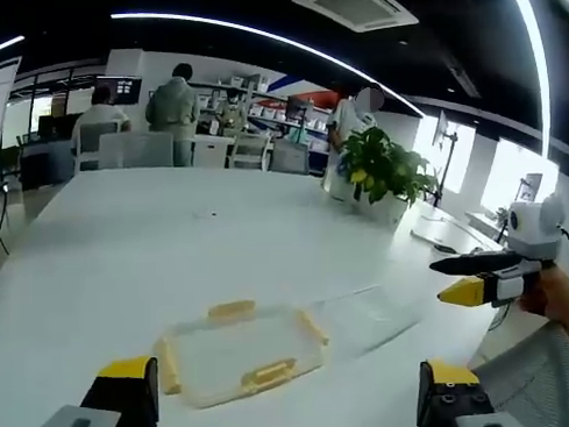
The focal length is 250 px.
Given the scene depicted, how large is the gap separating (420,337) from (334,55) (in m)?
5.542

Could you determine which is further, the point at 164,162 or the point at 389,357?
the point at 164,162

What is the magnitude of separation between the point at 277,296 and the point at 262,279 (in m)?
0.045

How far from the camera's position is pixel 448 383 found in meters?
0.066

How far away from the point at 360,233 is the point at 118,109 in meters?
2.574

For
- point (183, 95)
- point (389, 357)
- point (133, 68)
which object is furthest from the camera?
point (133, 68)

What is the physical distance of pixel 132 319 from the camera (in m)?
0.243

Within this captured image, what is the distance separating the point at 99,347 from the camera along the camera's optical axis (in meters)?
0.187

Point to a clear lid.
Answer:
(372, 314)

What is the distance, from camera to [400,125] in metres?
5.787

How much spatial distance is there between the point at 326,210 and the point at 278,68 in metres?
5.300

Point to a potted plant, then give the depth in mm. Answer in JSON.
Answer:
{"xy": [383, 182], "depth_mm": 803}

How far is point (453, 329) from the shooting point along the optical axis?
332 mm

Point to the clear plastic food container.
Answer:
[243,354]

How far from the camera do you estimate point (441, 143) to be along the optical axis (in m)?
1.913

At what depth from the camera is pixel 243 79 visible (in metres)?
5.105

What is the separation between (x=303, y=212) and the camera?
0.767m

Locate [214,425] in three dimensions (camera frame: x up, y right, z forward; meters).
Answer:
(-0.183, -0.065, 0.151)

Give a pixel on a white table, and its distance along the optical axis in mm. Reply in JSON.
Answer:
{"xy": [133, 240], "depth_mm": 417}

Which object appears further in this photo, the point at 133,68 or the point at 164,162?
the point at 133,68

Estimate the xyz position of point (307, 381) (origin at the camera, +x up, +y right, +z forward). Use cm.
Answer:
(-17.8, 2.4, 21.9)
